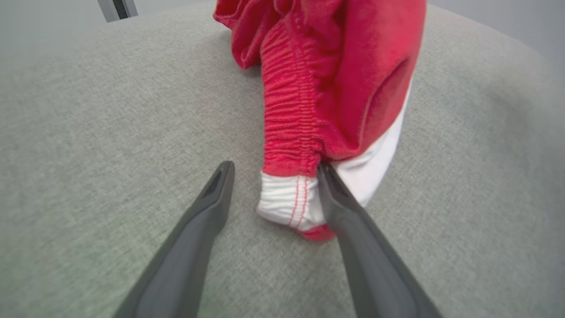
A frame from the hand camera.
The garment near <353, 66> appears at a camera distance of 7.9 centimetres.
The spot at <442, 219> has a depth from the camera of 11.1 centimetres.
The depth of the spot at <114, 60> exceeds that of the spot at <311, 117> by 7.8 centimetres.
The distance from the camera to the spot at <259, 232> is 9.4 centimetres.
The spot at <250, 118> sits 13.4 centimetres from the camera.
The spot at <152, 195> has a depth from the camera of 9.8 centimetres.
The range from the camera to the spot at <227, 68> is 16.6 centimetres.
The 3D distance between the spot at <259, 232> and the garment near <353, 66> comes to 7.8 centimetres.
